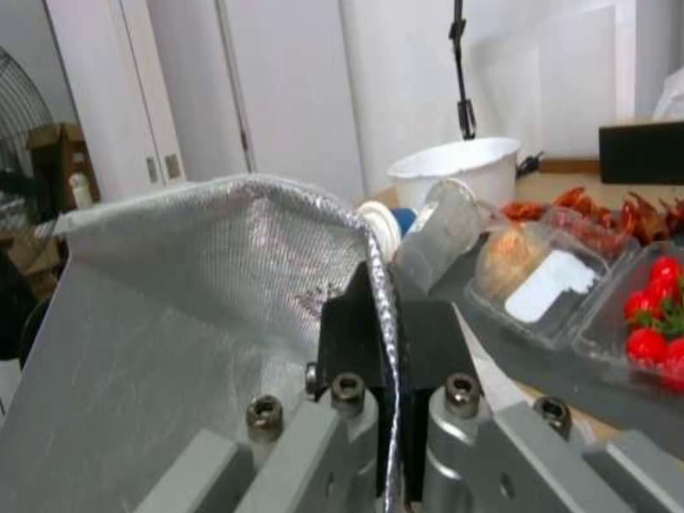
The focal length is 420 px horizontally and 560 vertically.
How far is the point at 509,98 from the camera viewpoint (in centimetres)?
101.3

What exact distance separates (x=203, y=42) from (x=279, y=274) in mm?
1109

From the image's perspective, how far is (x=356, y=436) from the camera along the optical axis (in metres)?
0.09

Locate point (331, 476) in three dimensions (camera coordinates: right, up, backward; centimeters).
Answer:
(-0.2, -3.1, -7.9)

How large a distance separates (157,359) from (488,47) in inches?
40.51

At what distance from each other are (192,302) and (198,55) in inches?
42.18

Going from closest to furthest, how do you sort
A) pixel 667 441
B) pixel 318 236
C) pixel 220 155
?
pixel 318 236 < pixel 667 441 < pixel 220 155

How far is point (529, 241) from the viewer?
1.603 feet

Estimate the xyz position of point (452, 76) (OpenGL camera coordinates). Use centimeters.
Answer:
(29.5, 35.9, -113.6)

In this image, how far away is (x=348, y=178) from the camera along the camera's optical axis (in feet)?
5.15

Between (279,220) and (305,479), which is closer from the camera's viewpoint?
(305,479)

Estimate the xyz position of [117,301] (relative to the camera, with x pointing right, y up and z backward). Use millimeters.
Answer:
(-99, -15, -186)

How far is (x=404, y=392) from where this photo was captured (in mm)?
100

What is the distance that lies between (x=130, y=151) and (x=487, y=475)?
103.8 cm

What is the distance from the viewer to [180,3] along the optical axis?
3.525 ft

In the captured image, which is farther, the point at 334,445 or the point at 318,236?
the point at 318,236

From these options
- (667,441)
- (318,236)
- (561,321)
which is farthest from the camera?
(561,321)

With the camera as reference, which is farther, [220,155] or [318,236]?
[220,155]

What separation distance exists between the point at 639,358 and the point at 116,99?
39.75 inches

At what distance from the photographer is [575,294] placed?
1.379ft

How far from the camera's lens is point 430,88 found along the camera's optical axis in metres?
1.22

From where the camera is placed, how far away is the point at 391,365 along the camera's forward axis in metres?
0.10

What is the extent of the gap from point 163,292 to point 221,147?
1.08 meters
